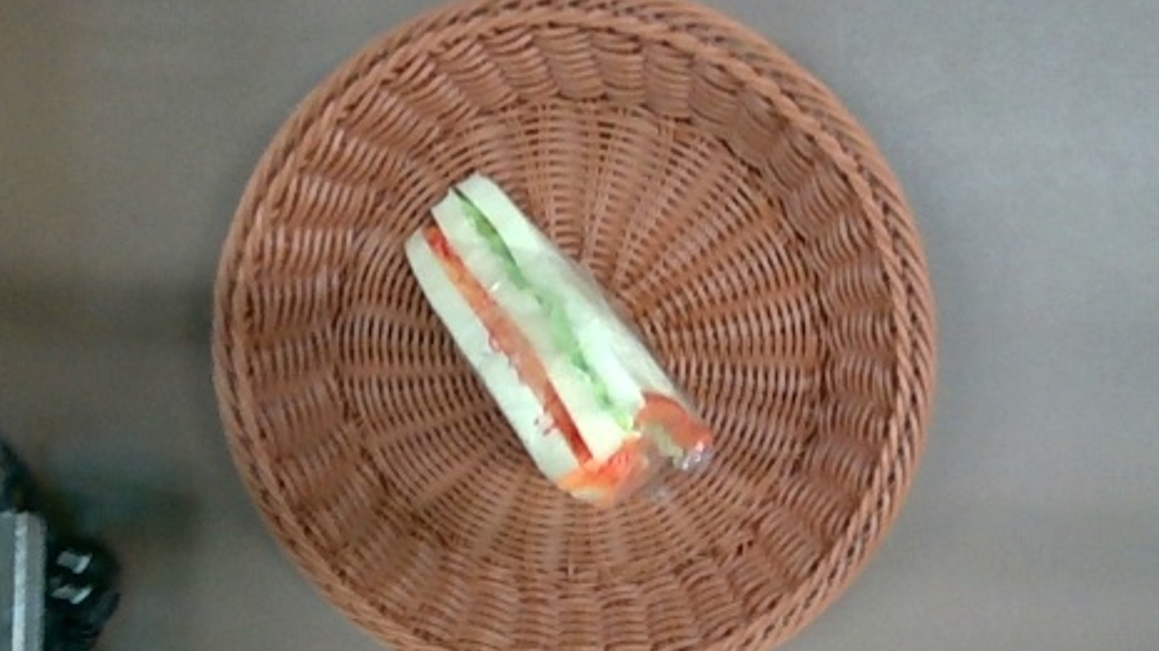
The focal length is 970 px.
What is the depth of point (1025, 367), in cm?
43.6
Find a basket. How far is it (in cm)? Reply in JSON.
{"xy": [808, 502], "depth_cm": 42.3}
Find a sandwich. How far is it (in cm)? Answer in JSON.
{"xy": [557, 345], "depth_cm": 34.3}
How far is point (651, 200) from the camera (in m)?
0.409
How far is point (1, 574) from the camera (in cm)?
40.6
